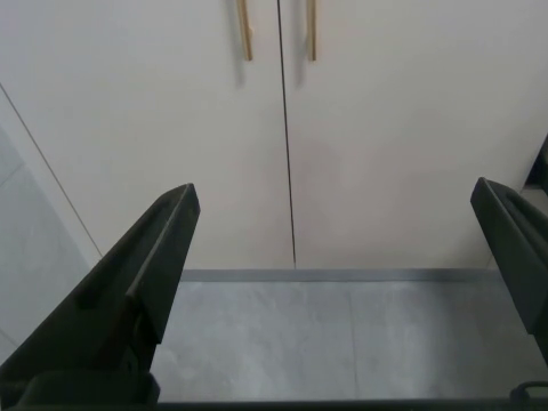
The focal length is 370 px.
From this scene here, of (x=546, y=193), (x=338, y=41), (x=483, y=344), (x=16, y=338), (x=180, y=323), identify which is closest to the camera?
(x=338, y=41)

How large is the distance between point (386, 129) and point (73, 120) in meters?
0.474

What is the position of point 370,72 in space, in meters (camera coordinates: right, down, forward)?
(0.132, -0.182, 0.489)

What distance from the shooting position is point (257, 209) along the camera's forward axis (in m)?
0.667

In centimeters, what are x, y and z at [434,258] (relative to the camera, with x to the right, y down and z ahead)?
(32.9, 10.9, 71.4)

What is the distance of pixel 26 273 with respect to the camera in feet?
2.113

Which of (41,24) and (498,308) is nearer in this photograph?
(41,24)

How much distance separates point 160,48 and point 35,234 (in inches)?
15.86

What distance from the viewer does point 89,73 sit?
20.77 inches

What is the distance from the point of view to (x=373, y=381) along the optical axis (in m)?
0.679

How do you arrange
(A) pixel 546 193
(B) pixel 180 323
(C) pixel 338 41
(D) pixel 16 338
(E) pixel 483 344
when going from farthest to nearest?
(B) pixel 180 323 → (E) pixel 483 344 → (D) pixel 16 338 → (A) pixel 546 193 → (C) pixel 338 41

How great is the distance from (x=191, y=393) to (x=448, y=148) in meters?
0.647

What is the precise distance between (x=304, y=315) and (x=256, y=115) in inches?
18.16

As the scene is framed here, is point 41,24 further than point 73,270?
No

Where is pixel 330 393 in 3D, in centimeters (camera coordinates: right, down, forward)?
(10.8, 35.9, 67.6)

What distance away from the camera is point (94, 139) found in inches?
23.50

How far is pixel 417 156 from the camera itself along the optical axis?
567mm

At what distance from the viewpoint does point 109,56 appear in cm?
50.9

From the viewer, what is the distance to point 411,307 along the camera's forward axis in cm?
78.1

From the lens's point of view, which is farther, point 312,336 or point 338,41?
point 312,336

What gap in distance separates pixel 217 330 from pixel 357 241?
361 mm

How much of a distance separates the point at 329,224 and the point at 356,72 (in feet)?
0.939

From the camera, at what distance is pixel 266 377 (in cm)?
71.2
